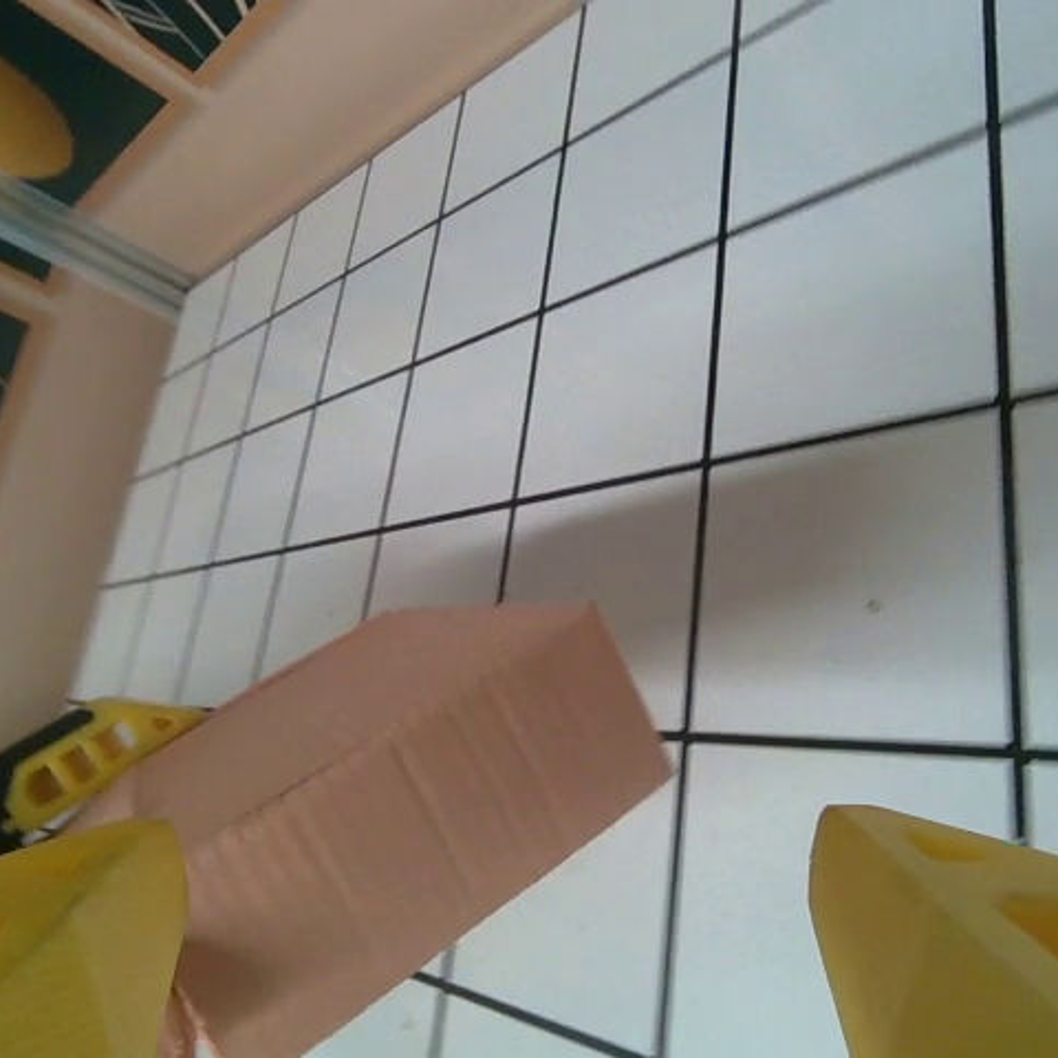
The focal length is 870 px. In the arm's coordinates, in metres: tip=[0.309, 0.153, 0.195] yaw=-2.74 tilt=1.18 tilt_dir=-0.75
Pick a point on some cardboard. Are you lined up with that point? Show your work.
Cardboard: pixel (373, 799)
Where the gripper would land if it went straight down: (1044, 960)
Gap right in the image ~ -0.056 m
Gap up in the image ~ 0.022 m
Image right, in the arm's axes = (cos(yaw), sin(yaw)) = (cos(-2.74), sin(-2.74)) = (-0.920, -0.391)
Image up, in the arm's axes = (-sin(yaw), cos(yaw)) = (0.391, -0.920)
Move = gap right * image right + gap up * image up = -0.056 * (-0.920, -0.391) + 0.022 * (0.391, -0.920) = (0.060, 0.002) m
New position = tip + move = (0.309, 0.153) + (0.060, 0.002) = (0.369, 0.155) m
Distance to move = sqrt(0.060**2 + 0.002**2) = 0.060 m
Lined up (within 0.02 m)? 0.060 >= 0.02, so no
